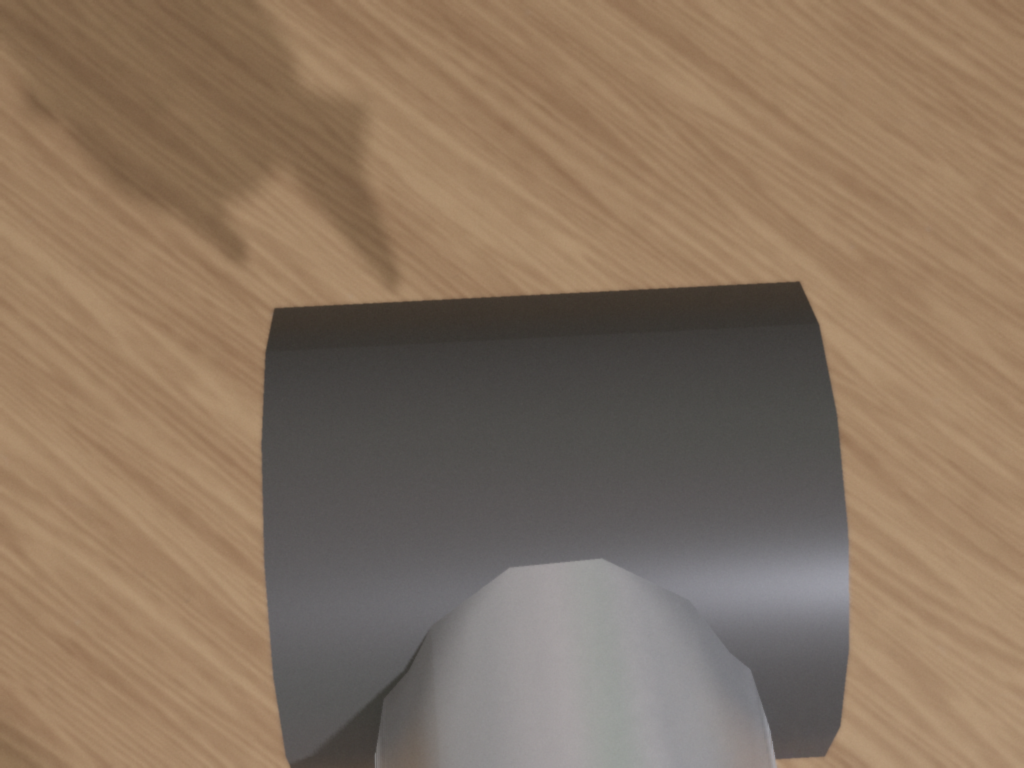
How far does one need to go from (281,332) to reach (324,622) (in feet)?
0.133

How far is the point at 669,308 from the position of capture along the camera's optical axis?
0.253 meters

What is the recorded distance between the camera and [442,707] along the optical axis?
227 millimetres

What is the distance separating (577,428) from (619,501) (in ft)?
0.035

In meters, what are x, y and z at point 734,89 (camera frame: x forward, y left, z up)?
(0.832, -0.097, 0.129)

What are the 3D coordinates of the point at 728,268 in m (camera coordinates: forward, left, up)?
(0.812, -0.093, 0.049)

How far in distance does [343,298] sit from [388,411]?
0.574 metres

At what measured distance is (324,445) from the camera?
0.236 meters

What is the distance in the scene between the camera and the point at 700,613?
23.5cm

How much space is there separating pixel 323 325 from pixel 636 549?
0.053 metres

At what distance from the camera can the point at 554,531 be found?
0.234 meters

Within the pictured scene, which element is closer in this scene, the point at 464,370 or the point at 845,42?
the point at 464,370

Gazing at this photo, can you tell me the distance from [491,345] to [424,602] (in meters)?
0.035

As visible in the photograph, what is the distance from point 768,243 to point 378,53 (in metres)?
0.190

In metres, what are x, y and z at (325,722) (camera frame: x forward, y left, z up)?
(0.241, 0.024, -0.043)

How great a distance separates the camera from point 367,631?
23.5 cm

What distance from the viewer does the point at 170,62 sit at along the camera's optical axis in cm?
83.4

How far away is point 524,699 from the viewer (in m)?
0.222

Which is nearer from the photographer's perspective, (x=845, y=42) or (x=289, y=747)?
(x=289, y=747)

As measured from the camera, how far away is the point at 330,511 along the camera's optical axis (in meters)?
0.234
